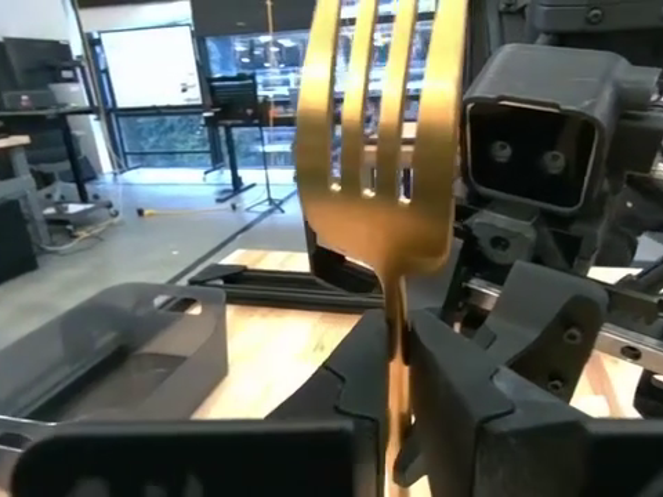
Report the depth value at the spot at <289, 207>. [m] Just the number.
3.77
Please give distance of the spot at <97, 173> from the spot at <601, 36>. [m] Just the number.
4.95
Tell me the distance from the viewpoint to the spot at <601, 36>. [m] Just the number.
0.18
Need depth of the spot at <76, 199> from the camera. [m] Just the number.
3.89
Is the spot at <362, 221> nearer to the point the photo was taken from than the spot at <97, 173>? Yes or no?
Yes
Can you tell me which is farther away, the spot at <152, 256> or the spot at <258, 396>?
spot at <152, 256>
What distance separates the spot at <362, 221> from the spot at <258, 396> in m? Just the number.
0.36
